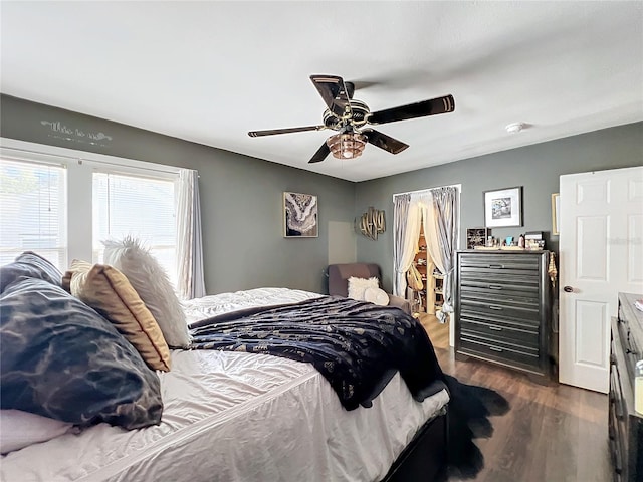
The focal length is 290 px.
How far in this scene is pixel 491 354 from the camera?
10.5ft

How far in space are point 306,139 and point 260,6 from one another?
173 cm

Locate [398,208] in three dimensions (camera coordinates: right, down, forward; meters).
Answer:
(1.20, -0.51, 4.59)

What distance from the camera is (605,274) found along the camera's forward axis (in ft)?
8.91

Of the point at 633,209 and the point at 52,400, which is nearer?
the point at 52,400

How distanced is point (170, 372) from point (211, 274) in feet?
7.83

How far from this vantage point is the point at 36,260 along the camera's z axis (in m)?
1.32

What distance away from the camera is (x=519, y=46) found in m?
1.68

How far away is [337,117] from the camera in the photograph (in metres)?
2.00

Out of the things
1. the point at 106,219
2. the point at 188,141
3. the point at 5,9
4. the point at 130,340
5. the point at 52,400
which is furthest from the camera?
the point at 188,141

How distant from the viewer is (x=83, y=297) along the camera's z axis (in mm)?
1064

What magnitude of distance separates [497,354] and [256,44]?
3594mm

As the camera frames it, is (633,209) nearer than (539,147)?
Yes

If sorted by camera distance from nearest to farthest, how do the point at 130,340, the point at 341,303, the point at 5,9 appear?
1. the point at 130,340
2. the point at 5,9
3. the point at 341,303

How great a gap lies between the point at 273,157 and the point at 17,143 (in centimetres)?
235

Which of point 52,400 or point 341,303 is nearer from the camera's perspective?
point 52,400

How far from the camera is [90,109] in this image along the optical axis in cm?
247

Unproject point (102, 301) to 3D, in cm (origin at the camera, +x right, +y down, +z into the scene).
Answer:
(-79, 22, 106)

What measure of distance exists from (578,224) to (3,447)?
3939 mm

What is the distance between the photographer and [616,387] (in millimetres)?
1490

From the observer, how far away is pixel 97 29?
1.55 meters

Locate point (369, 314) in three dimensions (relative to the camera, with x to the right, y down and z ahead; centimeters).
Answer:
(31, 48, 192)

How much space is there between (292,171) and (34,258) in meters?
3.29
